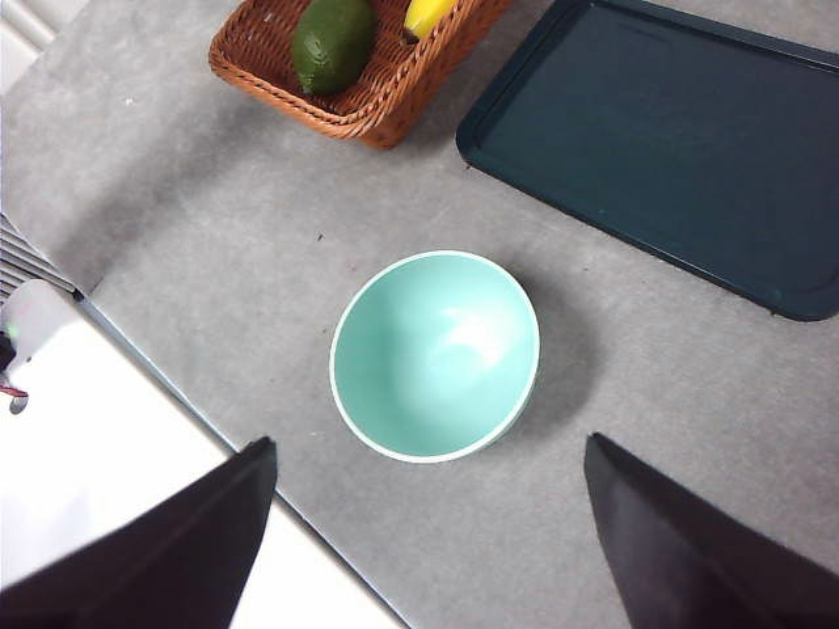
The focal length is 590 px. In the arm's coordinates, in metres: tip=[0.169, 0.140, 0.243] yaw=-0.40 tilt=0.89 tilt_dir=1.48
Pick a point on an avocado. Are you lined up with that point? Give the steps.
Avocado: at (331, 43)
Where the gripper would land if it went straight down: (580, 548)
Gap right in the picture ~ -0.135 m
Gap up in the picture ~ 0.346 m
Picture right, in the arm's axes = (cos(yaw), sin(yaw)) = (cos(-0.40), sin(-0.40)) = (0.921, -0.389)
Picture up, in the arm's axes = (-sin(yaw), cos(yaw)) = (0.389, 0.921)
Move = gap right * picture right + gap up * picture up = -0.135 * (0.921, -0.389) + 0.346 * (0.389, 0.921) = (0.010, 0.371) m
Target = tip + move = (0.169, 0.140) + (0.010, 0.371) = (0.179, 0.511) m
Length of the move = sqrt(0.010**2 + 0.371**2) = 0.371 m
Lined up (within 0.02 m)? 0.371 >= 0.02, so no
